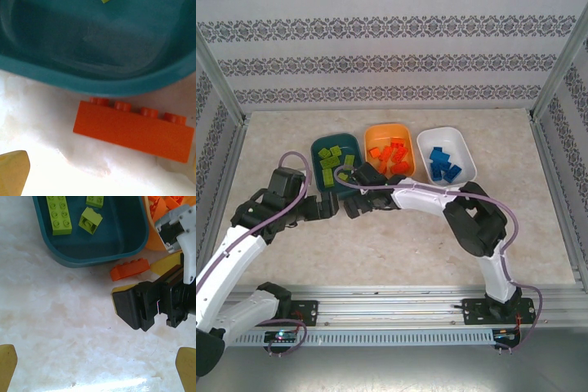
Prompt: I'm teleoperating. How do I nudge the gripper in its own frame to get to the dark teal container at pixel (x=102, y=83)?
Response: left by 0.4 cm, up by 5.1 cm, back by 1.4 cm

